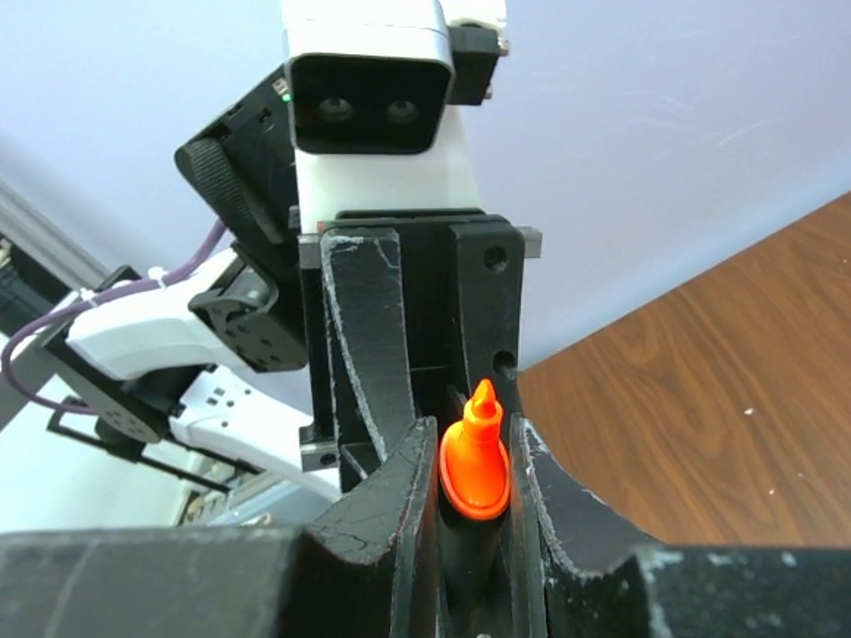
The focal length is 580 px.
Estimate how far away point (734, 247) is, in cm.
70.5
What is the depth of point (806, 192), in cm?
68.1
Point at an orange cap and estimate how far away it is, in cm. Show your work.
Position in the image: (474, 459)
Edges: (474, 393), (474, 518)
Apparent size = 518 - 393 = 125 px
Real size ~ 2.7 cm
Depth = focal length * real size / apparent size = 580 * 2.7 / 125 = 12.5 cm
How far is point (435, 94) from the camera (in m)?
0.155
